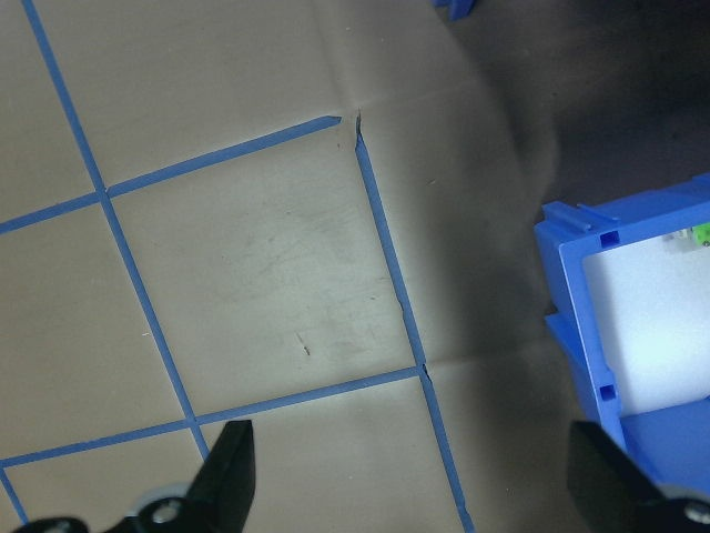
So how far is the surface at (548, 511) from the surface at (21, 482)? A rough figure will do.
Approx. 56 centimetres.
What is the distance between the camera and the surface at (81, 334)? A rough figure will do.
Approx. 51 centimetres.
Please identify which of the surface at (144, 392) and the surface at (444, 166) is nearest the camera.
The surface at (444, 166).
If I drew a straight line from the surface at (425, 401) to the surface at (81, 334), how long would it be? A rough figure will do.
Approx. 34 centimetres.
Which object has the greater depth, the surface at (21, 482) or the surface at (425, 401)?
The surface at (21, 482).
I'd like the distance from the camera to the surface at (548, 511). A rough figure will do.
Approx. 50 centimetres.
